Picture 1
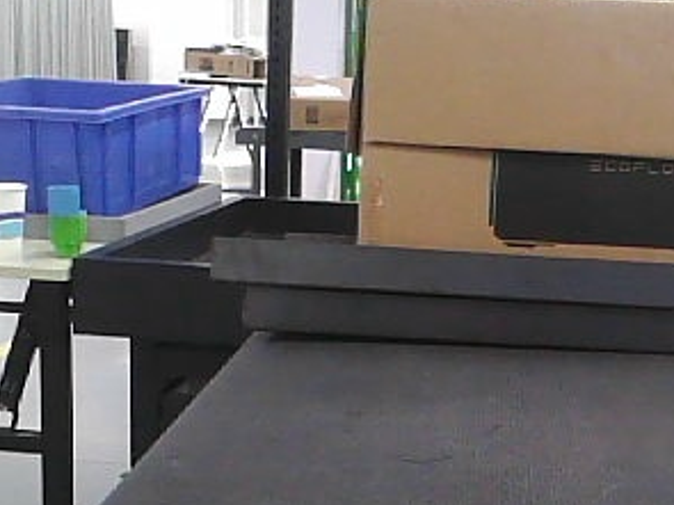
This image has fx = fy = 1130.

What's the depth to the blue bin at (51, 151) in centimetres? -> 151.6 cm
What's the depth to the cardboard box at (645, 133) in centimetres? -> 91.5 cm
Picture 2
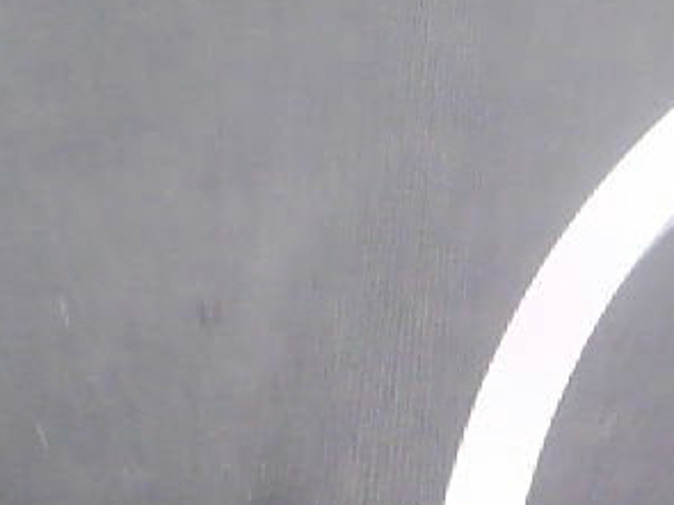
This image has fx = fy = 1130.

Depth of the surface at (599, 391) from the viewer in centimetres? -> 32.2 cm
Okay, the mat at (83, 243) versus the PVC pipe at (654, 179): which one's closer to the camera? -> the PVC pipe
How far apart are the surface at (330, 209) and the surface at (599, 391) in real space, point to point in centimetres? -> 10.9 cm
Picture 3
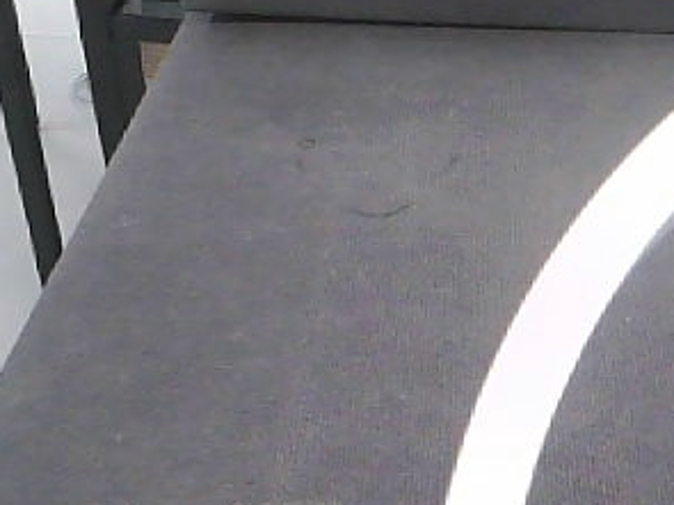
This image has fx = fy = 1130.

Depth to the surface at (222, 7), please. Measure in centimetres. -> 88.9 cm
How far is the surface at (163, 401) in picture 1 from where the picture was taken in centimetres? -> 144.6 cm
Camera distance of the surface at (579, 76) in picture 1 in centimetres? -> 91.8 cm
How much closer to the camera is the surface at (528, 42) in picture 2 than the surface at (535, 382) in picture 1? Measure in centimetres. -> 40.4 cm
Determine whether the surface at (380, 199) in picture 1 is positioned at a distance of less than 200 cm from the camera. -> yep
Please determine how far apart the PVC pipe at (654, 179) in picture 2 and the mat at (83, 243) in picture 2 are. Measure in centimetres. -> 28.1 cm
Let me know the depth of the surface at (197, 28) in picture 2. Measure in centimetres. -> 43.8 cm
